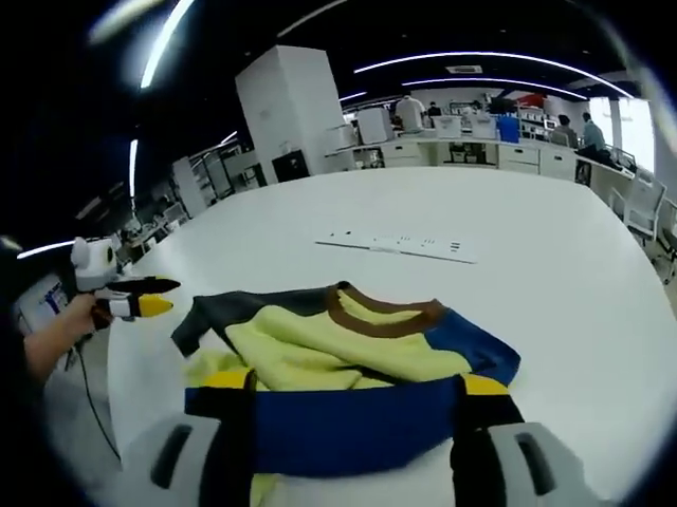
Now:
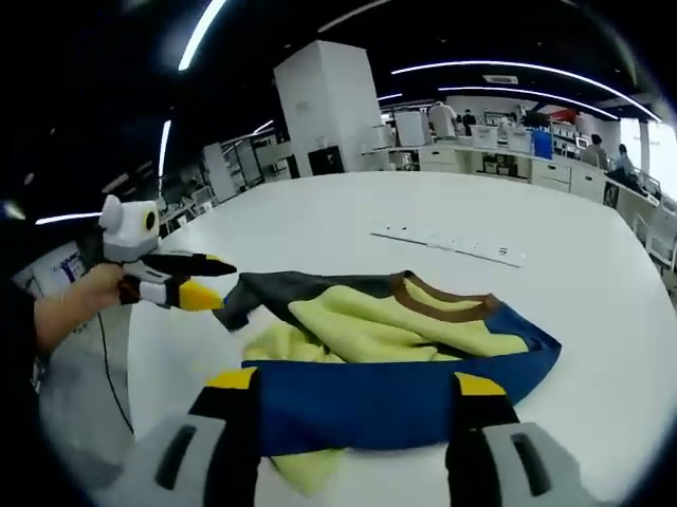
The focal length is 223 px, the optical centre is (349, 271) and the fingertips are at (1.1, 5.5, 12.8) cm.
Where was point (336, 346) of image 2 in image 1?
[261, 373]
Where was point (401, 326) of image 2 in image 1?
[319, 349]
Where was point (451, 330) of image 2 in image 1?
[381, 348]
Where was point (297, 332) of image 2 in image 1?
[233, 357]
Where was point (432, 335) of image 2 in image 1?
[353, 357]
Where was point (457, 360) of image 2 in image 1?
[388, 386]
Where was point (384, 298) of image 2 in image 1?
[313, 315]
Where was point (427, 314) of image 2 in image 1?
[358, 330]
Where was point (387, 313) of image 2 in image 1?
[309, 333]
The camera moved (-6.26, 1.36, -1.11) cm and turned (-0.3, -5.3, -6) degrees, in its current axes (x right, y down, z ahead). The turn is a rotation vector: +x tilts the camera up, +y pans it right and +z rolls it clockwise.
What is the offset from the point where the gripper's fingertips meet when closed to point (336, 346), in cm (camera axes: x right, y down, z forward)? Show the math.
In image 1: (261, 373)
Lens distortion: too large to triangulate
Depth by eye ≈ 19.8 cm
Right of the camera ≈ -1.2 cm
Down from the camera ≈ 7.0 cm
From the fingertips = (right, down, depth) - fingertips = (-1.2, 7.0, 19.8) - (1.1, 5.5, 12.8) = (-2.3, 1.5, 7.0) cm
Would closing now pinch that exact spot? no
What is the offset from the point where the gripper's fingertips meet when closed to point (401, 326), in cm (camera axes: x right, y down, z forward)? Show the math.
In image 1: (319, 349)
Lens distortion: small
With the camera's turn undone = (319, 349) rotated by (0.3, 5.3, 6) degrees = (332, 344)
Disparity in x = 332 - 401 = -69 px
Pixels from centre = 332 - 349 = -17 px
Depth = (focal length * move right - pixels from centre * move ahead) / disparity = (223 * (-6.26) - (-17) * (-1.11)) / (-69) = (-1395.98 - 18.87) / (-69) = -1414.85 / (-69) = 20.5 cm
Right of the camera ≈ 5.0 cm
Down from the camera ≈ 5.4 cm
From the fingertips = (right, down, depth) - fingertips = (5.0, 5.4, 20.5) - (1.1, 5.5, 12.8) = (3.9, -0.1, 7.7) cm
Would closing now pinch that exact spot? no
